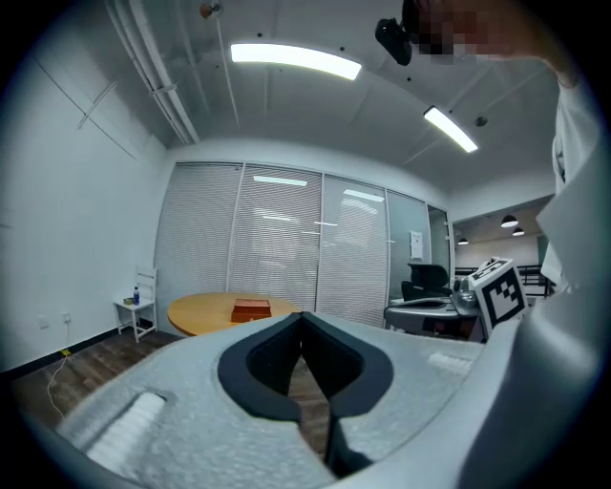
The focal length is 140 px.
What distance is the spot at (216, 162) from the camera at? ~1.68 metres
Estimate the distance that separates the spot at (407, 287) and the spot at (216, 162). ~2.66 metres
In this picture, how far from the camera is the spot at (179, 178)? ~1.57 metres
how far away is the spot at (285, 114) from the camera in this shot ~1.96 metres
